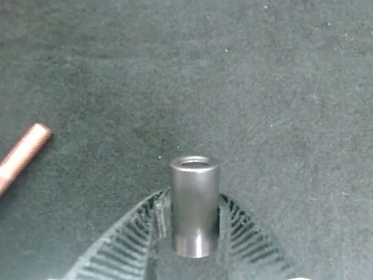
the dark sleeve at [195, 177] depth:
10.7cm.
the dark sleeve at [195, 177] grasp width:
1.7cm.
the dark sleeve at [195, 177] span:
3.8cm.
